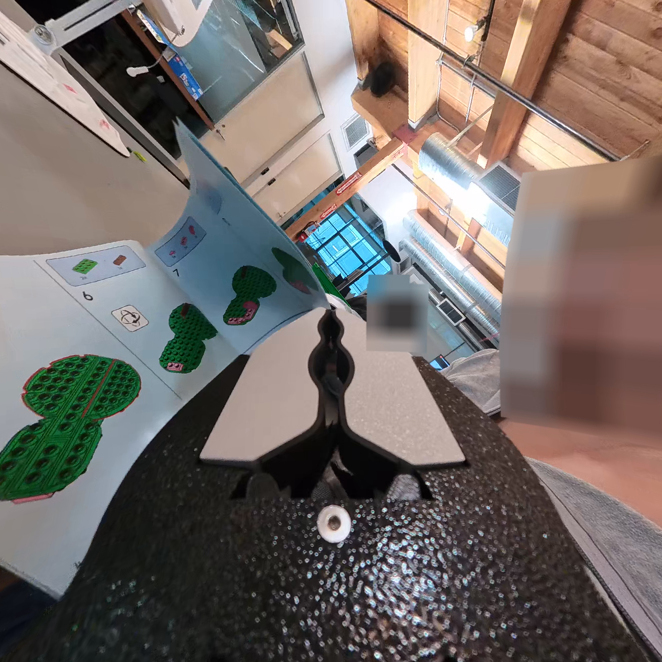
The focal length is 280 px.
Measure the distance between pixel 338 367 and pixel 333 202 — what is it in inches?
174.12

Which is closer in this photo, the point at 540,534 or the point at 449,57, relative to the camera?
the point at 540,534

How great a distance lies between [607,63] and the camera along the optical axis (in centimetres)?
206.0

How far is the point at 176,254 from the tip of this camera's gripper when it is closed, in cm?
9.3

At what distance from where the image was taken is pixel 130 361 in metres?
0.15

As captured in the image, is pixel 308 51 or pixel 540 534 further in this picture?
pixel 308 51

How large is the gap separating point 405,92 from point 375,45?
2.330ft

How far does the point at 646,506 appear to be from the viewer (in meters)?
0.21

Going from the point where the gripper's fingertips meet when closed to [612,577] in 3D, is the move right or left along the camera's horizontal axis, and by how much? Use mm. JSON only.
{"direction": "right", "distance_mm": 184}

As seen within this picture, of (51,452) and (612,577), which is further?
(612,577)

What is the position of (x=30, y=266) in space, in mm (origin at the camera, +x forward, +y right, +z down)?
(139, -150, -32)

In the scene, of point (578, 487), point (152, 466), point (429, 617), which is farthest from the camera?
point (578, 487)

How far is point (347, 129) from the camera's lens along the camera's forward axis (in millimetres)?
4771

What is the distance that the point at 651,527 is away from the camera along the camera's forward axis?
0.19 m

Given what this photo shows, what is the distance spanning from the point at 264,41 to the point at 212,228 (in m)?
4.73

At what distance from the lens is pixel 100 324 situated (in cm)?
15.2

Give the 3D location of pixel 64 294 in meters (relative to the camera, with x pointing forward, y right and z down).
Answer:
(0.145, -0.139, -0.019)

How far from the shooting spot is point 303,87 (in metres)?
3.92

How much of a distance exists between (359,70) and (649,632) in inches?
218.71

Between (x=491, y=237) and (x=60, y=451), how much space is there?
5443 mm

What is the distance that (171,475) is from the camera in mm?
60

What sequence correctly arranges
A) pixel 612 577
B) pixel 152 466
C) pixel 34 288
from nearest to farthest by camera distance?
pixel 152 466 < pixel 34 288 < pixel 612 577

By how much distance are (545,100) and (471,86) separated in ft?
3.02

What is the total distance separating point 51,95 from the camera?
11.50 inches

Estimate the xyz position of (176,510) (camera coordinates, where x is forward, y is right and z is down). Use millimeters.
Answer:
(55, -30, 35)

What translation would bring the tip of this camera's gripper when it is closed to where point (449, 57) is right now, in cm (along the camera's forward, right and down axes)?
(299.2, 133.3, -307.6)

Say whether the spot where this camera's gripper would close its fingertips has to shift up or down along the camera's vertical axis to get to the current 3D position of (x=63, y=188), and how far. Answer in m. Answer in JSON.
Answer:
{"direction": "up", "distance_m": 0.098}
